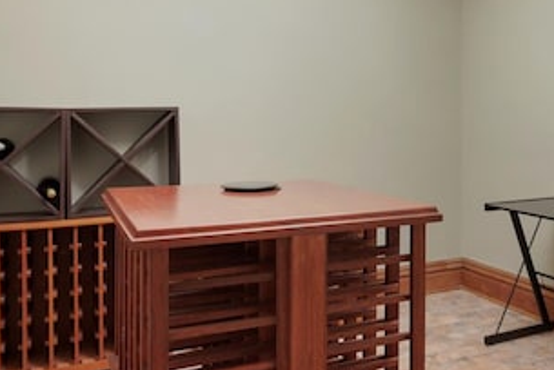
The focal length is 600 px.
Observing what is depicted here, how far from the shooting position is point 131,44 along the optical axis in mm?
3523

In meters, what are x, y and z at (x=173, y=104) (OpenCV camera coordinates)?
(-0.62, -0.50, 3.65)

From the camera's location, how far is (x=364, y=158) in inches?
167

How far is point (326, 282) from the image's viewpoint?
141 centimetres

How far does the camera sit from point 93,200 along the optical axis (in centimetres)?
341

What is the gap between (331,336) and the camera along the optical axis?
1.47m

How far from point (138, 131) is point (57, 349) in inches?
49.5

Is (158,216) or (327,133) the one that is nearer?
(158,216)

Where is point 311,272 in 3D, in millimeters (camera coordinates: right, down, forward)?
(83, 199, 1386)

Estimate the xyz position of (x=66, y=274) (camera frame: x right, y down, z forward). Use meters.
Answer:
(-1.13, 0.48, 3.40)

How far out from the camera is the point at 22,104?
3320 mm

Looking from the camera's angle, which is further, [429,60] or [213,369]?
[429,60]

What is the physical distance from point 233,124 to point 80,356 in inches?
61.6

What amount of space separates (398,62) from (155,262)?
3.37 m

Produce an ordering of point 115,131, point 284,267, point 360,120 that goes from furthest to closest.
point 360,120, point 115,131, point 284,267

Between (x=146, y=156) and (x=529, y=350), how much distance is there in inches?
98.1

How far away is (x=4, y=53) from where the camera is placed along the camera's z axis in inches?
129

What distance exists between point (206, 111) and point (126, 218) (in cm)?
236

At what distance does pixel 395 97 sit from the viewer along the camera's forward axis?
14.0 feet

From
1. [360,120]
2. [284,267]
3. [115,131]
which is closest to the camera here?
[284,267]

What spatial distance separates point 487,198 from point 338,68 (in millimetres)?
1456

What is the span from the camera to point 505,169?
4089 mm
